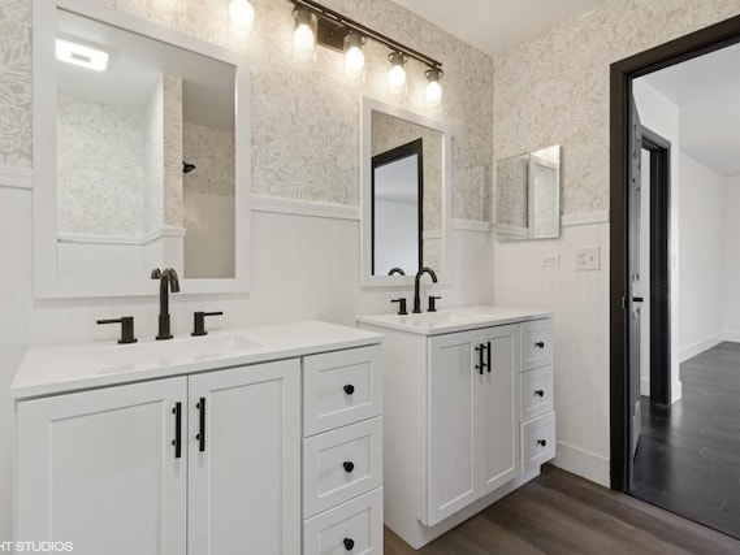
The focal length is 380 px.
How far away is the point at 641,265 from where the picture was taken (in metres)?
3.08

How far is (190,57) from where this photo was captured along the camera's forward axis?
5.01 feet

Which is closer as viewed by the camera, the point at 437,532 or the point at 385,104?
the point at 437,532

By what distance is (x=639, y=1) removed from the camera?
1.88m

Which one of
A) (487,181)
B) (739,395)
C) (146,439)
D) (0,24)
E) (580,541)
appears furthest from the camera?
(739,395)

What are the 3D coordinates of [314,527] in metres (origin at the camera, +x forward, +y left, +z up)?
(1.21, 0.17, -0.78)

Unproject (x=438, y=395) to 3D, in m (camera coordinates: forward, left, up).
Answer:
(1.57, -0.29, -0.49)

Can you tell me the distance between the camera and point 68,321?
4.27 feet

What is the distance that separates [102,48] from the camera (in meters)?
1.37

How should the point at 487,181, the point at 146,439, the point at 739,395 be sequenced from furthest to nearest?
the point at 739,395, the point at 487,181, the point at 146,439

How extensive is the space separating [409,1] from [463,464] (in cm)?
234

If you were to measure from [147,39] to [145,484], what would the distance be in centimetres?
148

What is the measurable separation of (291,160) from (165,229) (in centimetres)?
60

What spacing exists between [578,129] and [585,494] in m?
1.97

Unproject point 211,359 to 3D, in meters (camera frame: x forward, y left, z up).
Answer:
(1.05, 0.42, -0.22)

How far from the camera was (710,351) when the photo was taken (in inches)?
192

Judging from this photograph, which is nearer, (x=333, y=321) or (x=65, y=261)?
(x=65, y=261)

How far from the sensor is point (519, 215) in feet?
8.04

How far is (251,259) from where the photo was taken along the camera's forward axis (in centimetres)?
164

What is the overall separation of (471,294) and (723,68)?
2.35m

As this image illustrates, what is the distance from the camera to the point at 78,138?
4.33ft

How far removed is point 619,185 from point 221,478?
2.17 m

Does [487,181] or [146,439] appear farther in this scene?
[487,181]
